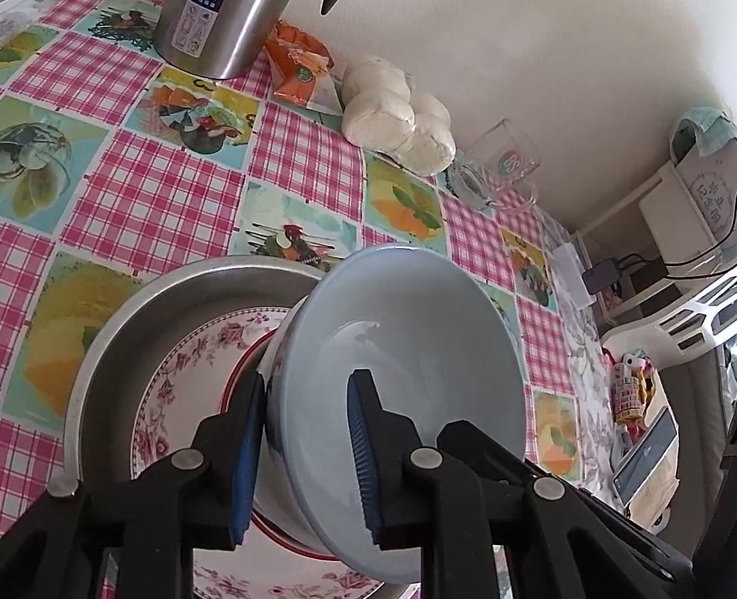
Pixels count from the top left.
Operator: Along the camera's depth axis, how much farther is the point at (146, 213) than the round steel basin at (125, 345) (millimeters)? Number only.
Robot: 95
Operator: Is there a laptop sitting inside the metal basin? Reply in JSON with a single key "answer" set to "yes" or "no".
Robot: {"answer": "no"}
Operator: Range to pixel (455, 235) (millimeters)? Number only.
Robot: 485
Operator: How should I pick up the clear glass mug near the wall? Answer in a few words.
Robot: Gently, since glass can break
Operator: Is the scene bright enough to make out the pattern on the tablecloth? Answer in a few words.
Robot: Yes, it's clearly visible
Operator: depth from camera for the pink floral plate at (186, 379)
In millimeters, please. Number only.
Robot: 194
